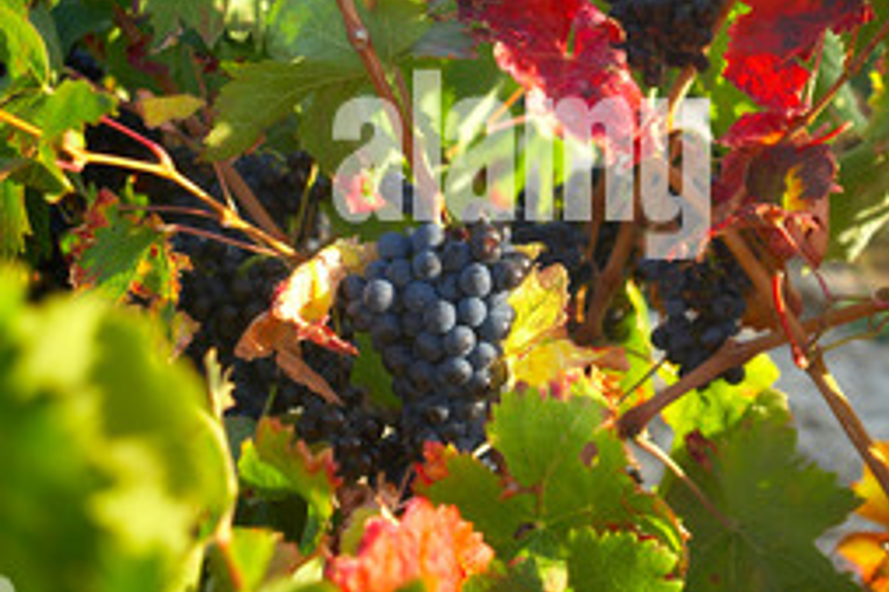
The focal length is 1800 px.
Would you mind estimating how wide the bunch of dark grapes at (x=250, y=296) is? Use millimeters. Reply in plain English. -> A gripper closing on the bunch of dark grapes at (x=250, y=296) needs an opening of about 86 millimeters.
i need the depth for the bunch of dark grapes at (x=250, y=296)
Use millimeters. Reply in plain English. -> The bunch of dark grapes at (x=250, y=296) is at a depth of 987 millimeters.
